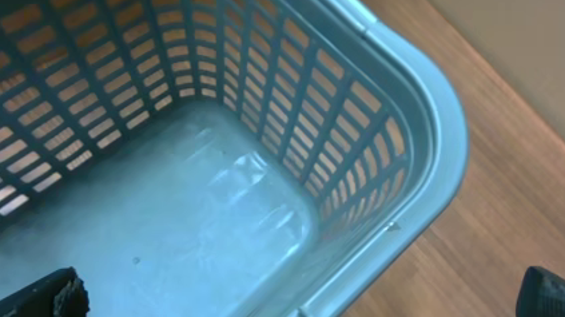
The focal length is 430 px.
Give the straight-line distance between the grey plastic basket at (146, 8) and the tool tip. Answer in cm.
33.7

